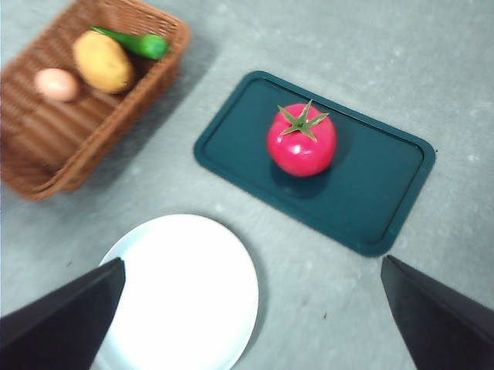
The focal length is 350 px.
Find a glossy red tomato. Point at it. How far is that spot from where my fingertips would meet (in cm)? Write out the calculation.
Where the fingertips would meet: pixel (255, 267), depth ~ 12.3 cm
Glossy red tomato: pixel (301, 139), depth ~ 36.7 cm
Ahead = object depth - fingertip depth = 36.7 - 12.3 = 24.4 cm
Right of the fingertips ~ 5.0 cm
Down from the fingertips ~ -7.7 cm
Straight-line distance = sqrt(ahead**2 + right**2 + down**2) = sqrt(24.4**2 + 5.0**2 + (-7.7)**2) = 26.1 cm
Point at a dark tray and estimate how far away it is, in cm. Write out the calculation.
Pixel: (370, 193)
Opposite edges: (220, 108), (412, 207)
Size in the image = sqrt((412 - 220)**2 + (207 - 108)**2) = 216 px
Real size ~ 26.7 cm
Distance from the camera = focal length * real size / size in the image = 350 * 26.7 / 216 = 43.3 cm
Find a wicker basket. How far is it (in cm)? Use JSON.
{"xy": [54, 139], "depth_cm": 47.4}
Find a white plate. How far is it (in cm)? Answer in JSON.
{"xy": [186, 296], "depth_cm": 38.2}
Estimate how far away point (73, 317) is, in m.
0.093
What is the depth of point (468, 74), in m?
0.459
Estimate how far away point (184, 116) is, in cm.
47.7
